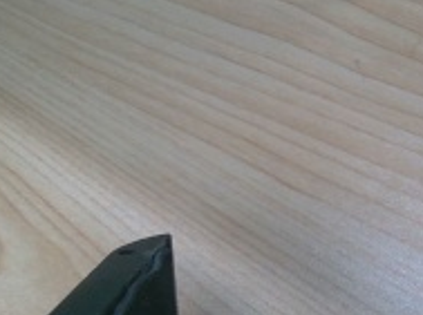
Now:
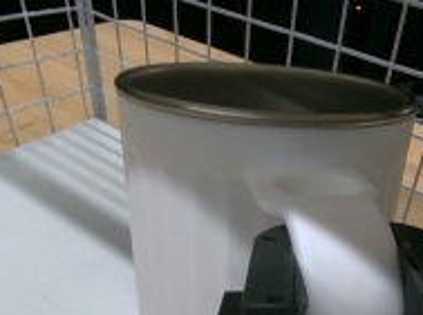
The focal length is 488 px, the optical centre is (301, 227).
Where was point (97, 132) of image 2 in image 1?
out of view
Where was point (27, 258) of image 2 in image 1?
out of view
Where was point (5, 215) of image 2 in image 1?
out of view
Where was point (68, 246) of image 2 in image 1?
out of view
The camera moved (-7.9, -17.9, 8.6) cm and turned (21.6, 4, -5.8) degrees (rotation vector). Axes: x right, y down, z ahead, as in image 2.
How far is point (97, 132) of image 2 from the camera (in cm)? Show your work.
Same point in image 1: out of view, so can't triangulate
Depth by eye ≈ 32.0 cm
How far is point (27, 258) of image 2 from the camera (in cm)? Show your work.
Same point in image 1: out of view, so can't triangulate
Depth by eye ≈ 22.5 cm
